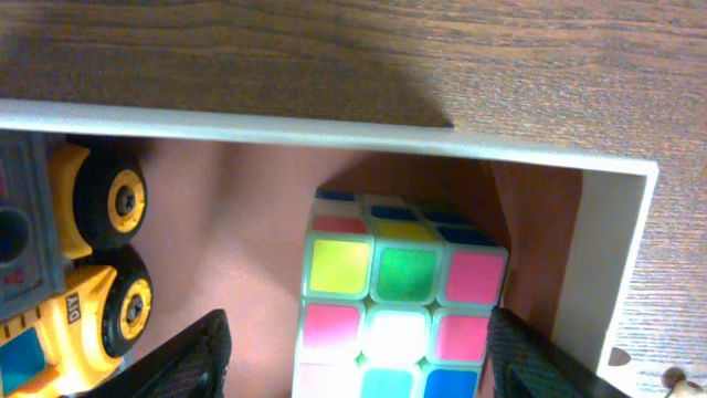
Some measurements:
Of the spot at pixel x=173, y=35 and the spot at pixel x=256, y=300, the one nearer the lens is the spot at pixel x=173, y=35.
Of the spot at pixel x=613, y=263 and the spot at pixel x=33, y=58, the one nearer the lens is the spot at pixel x=613, y=263.
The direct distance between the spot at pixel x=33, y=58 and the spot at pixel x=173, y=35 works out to 5.1 cm.
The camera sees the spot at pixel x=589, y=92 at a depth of 14.6 cm.
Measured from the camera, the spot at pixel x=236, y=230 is 14.8 cm away.
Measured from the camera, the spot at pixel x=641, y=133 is 15.1 cm away.
